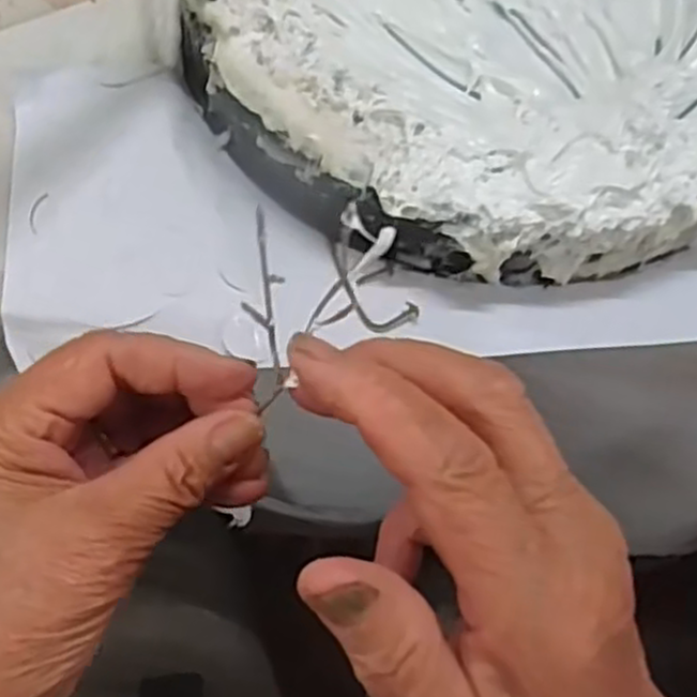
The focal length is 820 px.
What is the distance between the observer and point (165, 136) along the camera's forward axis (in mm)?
345

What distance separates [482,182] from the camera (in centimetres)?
30.9

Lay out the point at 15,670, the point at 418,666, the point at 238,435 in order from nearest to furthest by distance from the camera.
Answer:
the point at 418,666
the point at 15,670
the point at 238,435

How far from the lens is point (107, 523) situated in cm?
21.6

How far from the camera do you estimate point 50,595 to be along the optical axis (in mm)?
206

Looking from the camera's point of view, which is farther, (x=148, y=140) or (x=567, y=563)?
(x=148, y=140)

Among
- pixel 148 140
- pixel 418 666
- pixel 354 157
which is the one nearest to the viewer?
pixel 418 666

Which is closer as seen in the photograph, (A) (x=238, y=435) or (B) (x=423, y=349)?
(B) (x=423, y=349)

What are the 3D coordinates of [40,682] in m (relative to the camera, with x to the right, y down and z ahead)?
(-0.081, 0.088, 0.210)

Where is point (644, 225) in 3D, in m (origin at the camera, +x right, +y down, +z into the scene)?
(0.108, -0.045, 0.310)

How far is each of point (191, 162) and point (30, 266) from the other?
80 millimetres

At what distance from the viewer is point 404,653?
0.18 meters

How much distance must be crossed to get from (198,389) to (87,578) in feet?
0.20

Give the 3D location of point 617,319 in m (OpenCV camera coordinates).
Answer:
(0.106, -0.012, 0.336)

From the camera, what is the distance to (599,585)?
0.612ft

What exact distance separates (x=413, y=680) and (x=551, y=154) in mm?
205

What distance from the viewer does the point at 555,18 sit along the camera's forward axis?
0.36 meters

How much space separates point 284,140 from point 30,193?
0.11 m

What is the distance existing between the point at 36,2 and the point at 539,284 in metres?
0.22

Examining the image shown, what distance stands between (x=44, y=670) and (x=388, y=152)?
211mm

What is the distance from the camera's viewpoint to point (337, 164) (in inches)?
12.20

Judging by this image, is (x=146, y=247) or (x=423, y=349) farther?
(x=146, y=247)

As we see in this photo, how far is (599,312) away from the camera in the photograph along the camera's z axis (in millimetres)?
337
